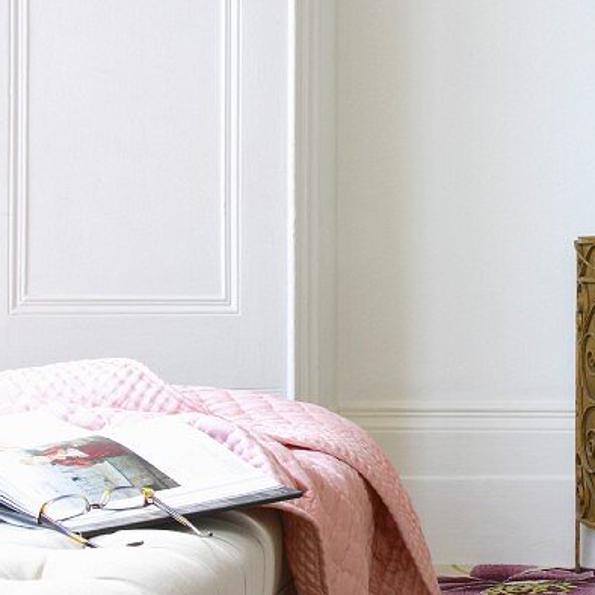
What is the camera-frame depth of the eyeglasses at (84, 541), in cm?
144.5
